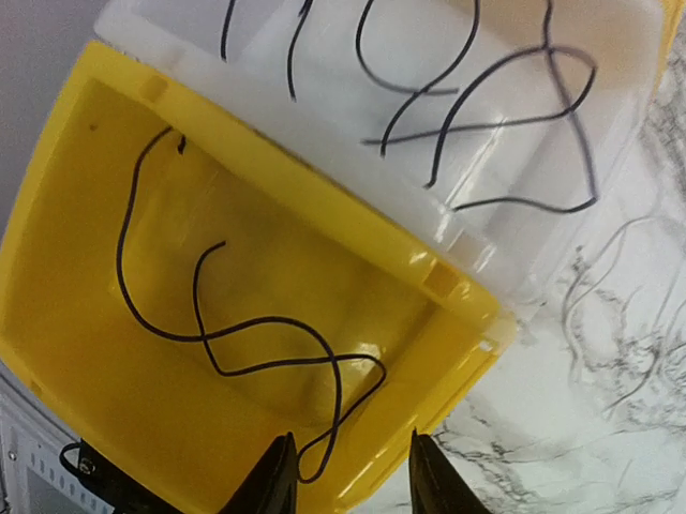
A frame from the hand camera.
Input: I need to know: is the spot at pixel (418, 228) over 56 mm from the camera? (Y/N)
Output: Y
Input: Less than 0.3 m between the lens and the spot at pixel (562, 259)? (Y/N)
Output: Y
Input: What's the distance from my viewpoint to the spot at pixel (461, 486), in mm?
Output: 64 mm
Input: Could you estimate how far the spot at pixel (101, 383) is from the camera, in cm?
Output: 11.3 cm
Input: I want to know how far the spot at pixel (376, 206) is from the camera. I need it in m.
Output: 0.083 m
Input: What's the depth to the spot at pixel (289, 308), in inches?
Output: 6.5 in
